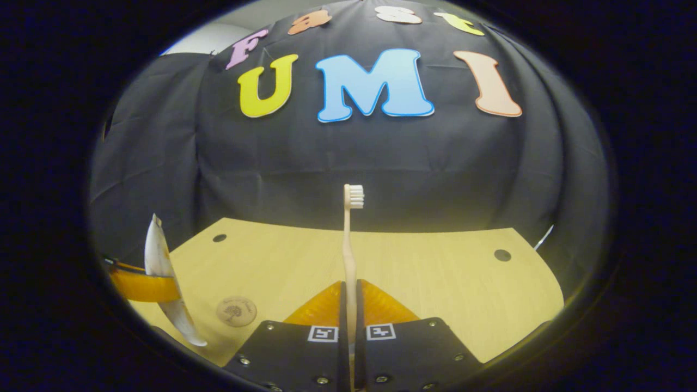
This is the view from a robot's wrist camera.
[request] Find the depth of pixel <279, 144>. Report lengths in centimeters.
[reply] About 54.9 cm
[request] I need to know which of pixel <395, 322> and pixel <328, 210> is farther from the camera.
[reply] Pixel <328, 210>
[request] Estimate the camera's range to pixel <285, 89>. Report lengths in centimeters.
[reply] About 47.8 cm
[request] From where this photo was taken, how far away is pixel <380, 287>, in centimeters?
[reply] About 28.9 cm
